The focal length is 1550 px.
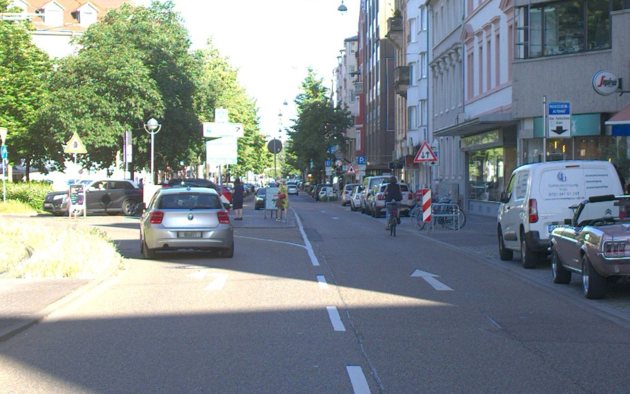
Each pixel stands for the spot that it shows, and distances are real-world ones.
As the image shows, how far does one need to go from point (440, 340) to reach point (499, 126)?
1996 inches

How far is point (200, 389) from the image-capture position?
11.2 metres

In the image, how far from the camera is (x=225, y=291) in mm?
20939

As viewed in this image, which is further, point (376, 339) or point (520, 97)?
point (520, 97)

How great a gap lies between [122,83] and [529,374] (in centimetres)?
6273

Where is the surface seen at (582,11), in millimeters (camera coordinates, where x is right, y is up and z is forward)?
(9450, 6531, 54836)

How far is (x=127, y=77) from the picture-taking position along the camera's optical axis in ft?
238

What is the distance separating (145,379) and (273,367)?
1.25 meters

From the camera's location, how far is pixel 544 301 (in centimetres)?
1982

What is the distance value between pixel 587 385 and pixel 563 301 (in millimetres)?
8011

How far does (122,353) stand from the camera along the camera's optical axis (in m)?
13.5

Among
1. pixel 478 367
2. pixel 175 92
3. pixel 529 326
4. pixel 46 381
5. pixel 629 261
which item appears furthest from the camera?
pixel 175 92

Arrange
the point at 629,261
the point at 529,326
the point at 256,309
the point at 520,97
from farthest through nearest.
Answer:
the point at 520,97
the point at 629,261
the point at 256,309
the point at 529,326

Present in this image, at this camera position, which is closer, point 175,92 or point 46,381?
point 46,381

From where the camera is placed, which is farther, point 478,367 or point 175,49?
point 175,49

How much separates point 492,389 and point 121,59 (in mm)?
62209

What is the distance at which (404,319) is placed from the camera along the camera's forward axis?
56.2 ft

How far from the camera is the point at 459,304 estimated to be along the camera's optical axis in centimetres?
1898

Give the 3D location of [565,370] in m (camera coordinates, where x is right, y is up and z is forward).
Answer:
(2.07, -1.42, 12.81)

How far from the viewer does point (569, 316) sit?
57.8 feet

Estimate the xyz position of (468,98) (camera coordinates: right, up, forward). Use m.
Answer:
(7.79, 4.96, 78.65)

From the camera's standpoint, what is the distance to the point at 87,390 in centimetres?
1123

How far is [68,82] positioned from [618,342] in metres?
61.7
